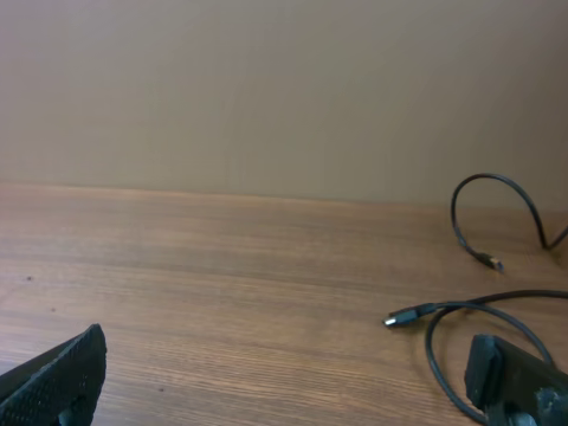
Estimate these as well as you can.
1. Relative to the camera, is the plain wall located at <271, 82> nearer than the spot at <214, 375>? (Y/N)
N
